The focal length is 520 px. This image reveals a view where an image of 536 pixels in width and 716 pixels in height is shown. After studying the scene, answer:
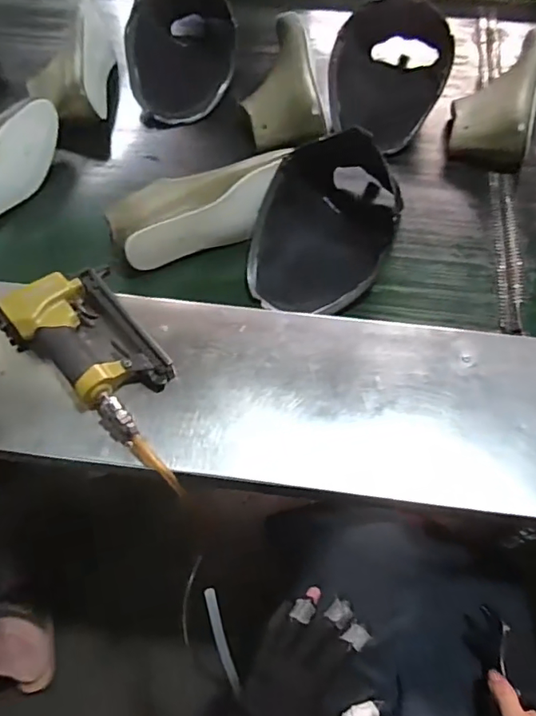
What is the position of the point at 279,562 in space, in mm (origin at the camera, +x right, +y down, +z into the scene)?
(16, 280, 690)

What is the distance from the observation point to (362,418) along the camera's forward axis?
0.579 meters

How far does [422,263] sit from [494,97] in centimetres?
31.0

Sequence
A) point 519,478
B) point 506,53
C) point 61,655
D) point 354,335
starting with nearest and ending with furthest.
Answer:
1. point 519,478
2. point 354,335
3. point 506,53
4. point 61,655

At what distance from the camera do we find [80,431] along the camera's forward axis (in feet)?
1.886

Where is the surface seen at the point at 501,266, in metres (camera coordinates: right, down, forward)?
(0.321, -0.123, 0.713)

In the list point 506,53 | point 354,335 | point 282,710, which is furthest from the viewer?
point 506,53

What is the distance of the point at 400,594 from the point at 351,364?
251 millimetres

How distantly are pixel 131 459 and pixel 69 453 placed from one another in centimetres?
6.7

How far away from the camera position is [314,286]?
2.287ft

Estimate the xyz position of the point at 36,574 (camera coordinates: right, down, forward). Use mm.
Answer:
(-514, 484, 1143)

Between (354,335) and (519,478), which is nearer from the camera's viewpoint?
(519,478)

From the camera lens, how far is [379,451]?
564 millimetres

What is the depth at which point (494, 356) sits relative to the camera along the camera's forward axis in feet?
1.994

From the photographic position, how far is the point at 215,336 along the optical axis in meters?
0.631

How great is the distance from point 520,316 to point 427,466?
0.269 m

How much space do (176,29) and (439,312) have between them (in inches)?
29.95

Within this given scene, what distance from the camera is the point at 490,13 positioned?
1.003 meters

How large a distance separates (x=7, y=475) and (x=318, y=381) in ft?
2.881

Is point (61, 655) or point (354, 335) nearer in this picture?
point (354, 335)

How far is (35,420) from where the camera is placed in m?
0.587

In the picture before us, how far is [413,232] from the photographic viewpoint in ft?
2.456

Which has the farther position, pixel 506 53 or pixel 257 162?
pixel 506 53
